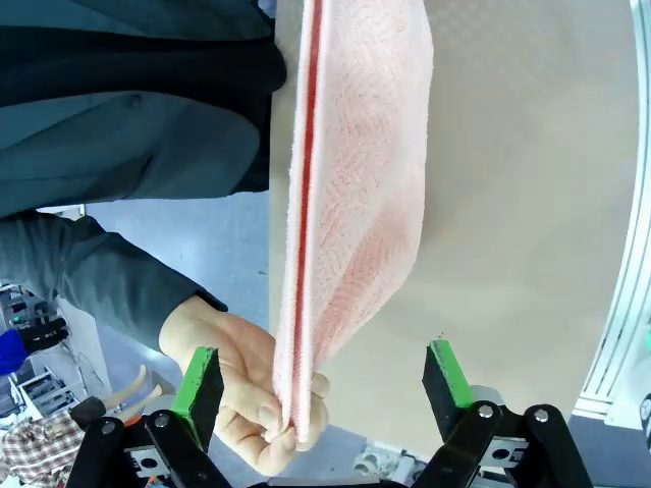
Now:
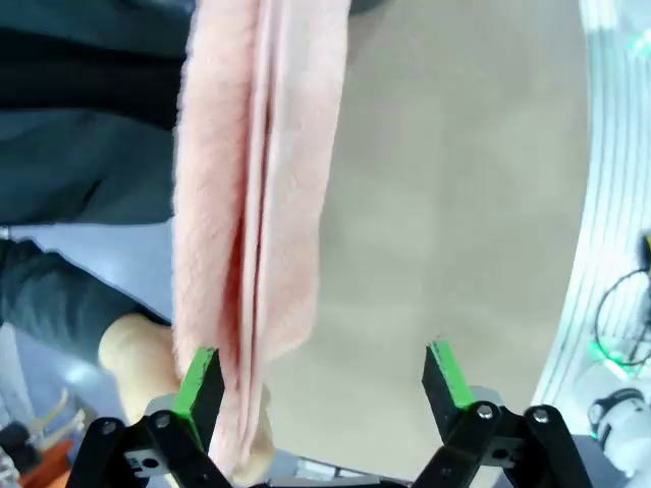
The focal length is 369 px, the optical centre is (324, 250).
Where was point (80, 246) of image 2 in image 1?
[158, 230]
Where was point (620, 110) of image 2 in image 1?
out of view
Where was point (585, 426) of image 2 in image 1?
[637, 421]
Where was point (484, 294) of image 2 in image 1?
[533, 280]
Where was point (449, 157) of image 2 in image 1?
[495, 139]
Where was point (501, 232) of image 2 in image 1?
[550, 216]
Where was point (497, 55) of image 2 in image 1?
[538, 31]
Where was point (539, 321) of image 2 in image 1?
[589, 309]
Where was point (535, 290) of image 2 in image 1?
[585, 277]
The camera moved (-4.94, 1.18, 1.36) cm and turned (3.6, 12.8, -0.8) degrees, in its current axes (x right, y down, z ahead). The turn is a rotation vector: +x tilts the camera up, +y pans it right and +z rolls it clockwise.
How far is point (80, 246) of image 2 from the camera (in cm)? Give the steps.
Match in image 1: (158, 230)
Lens distortion: too large to triangulate
Depth: about 188.5 cm
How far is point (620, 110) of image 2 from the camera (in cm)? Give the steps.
Match in image 1: out of view, so can't triangulate
Depth: about 52.5 cm
